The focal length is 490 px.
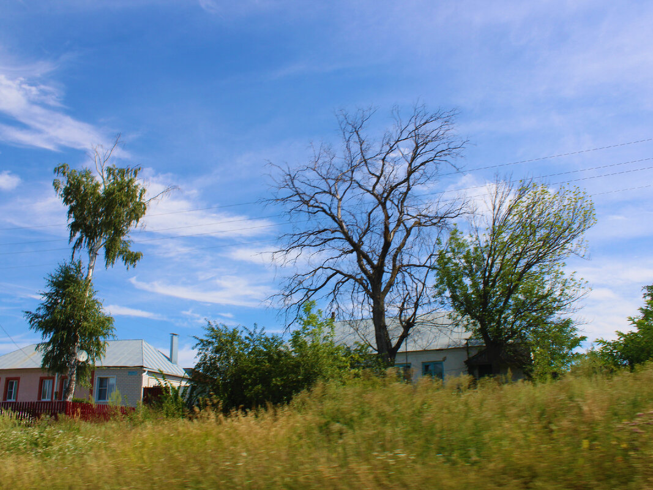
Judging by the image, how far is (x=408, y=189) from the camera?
2510 cm

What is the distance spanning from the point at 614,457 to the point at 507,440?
3.01 ft

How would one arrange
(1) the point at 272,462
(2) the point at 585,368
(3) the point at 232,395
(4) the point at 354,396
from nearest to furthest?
1. (1) the point at 272,462
2. (4) the point at 354,396
3. (2) the point at 585,368
4. (3) the point at 232,395

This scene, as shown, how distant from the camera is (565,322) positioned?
24507 millimetres

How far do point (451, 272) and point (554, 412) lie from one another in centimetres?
2051

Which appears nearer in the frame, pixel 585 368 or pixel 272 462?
pixel 272 462

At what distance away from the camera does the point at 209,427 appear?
7.04 metres

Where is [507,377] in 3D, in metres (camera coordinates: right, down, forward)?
(3.42, 2.50, 9.33)

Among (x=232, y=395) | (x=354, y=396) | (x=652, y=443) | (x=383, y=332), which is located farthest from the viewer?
(x=383, y=332)

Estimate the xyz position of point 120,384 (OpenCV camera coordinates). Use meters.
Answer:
(-13.28, 9.04, 32.01)

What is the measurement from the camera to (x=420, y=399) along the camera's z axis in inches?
260

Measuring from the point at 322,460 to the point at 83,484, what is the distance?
108 inches

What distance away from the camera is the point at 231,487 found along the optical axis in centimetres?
464

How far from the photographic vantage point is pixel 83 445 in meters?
8.43

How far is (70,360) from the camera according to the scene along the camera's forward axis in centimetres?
2539

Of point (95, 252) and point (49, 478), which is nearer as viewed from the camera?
point (49, 478)

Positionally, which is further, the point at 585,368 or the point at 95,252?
the point at 95,252

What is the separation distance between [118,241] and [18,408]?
1081 centimetres

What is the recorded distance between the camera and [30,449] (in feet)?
30.9

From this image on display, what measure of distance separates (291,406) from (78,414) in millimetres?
10621

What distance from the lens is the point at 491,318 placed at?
82.4ft

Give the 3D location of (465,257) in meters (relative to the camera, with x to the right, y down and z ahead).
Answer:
(7.17, 0.65, 25.49)

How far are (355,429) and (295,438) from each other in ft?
2.49
